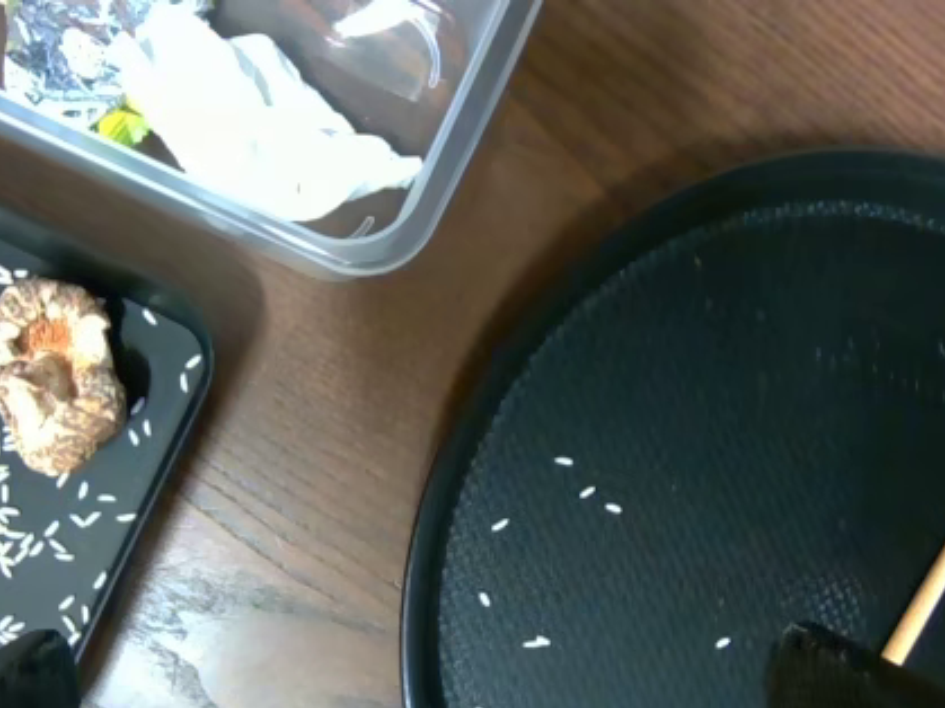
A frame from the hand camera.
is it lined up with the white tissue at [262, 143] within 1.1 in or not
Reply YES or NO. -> NO
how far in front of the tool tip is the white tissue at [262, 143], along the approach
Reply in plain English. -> About 7.4 in along the axis.
